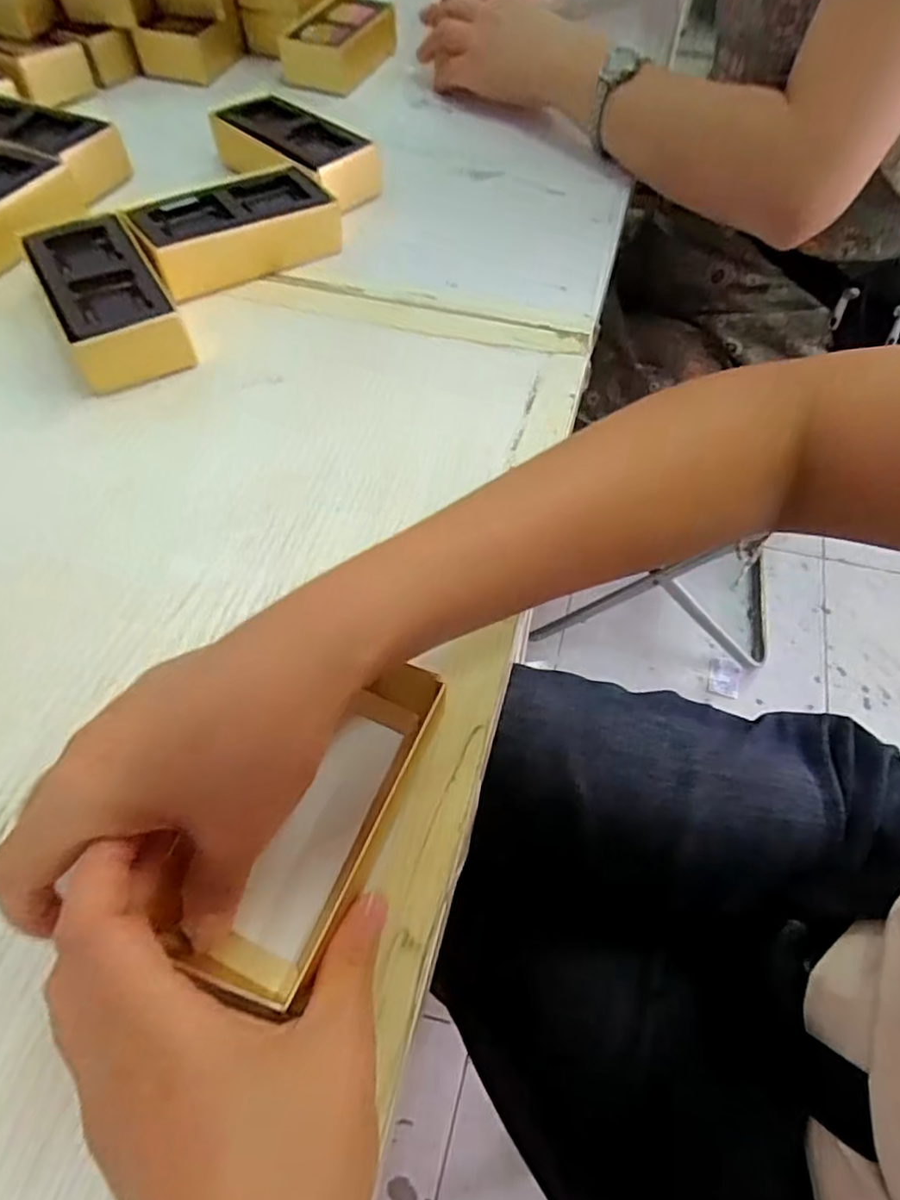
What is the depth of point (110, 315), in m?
0.359
